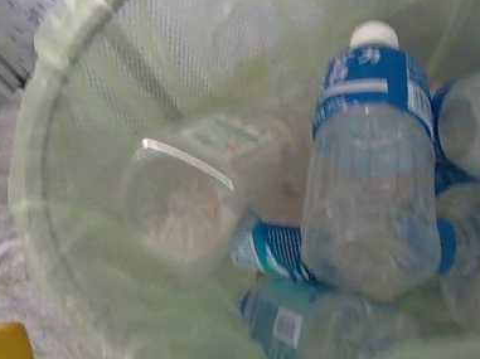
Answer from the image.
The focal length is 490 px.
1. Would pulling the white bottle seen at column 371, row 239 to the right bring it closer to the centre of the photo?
no
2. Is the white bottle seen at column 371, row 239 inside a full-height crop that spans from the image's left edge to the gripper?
no
